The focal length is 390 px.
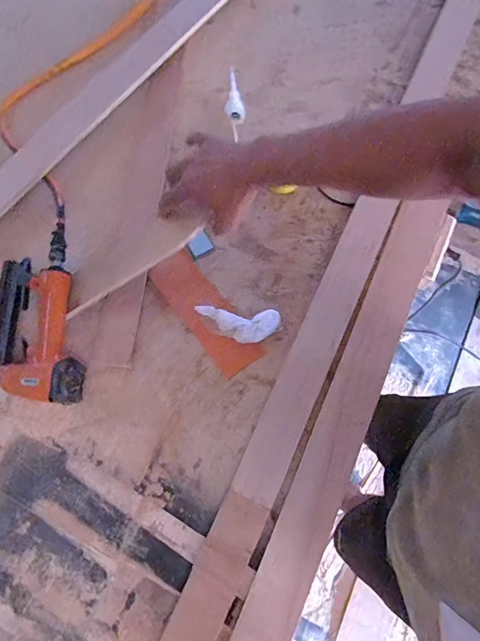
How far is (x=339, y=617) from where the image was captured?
119.5cm

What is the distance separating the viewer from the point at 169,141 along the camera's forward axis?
2.395 feet

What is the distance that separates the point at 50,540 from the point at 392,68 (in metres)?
0.990

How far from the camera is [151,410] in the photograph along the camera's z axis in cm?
57.6

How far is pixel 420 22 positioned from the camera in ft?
2.594

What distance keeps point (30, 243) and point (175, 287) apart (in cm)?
24.0

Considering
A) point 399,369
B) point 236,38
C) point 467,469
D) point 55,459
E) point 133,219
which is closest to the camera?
point 467,469

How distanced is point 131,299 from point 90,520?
323 millimetres

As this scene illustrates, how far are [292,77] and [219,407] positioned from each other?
632 mm

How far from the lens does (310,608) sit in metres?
1.205

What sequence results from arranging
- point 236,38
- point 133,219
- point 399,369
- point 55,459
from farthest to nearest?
point 399,369
point 236,38
point 133,219
point 55,459

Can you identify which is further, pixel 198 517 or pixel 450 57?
pixel 450 57

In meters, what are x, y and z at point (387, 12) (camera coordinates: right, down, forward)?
(0.298, -0.623, 0.792)

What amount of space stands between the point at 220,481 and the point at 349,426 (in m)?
0.202

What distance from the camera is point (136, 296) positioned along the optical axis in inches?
24.48

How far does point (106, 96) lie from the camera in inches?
28.92

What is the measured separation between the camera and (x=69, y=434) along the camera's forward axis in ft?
1.910

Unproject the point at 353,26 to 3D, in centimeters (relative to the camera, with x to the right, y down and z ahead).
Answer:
(22.5, -58.1, 77.3)

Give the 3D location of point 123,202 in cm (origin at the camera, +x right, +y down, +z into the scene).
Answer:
(-20.1, -20.3, 67.5)

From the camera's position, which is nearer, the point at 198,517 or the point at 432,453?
the point at 432,453

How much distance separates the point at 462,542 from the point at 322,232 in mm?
480

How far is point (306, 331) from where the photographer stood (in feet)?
1.991
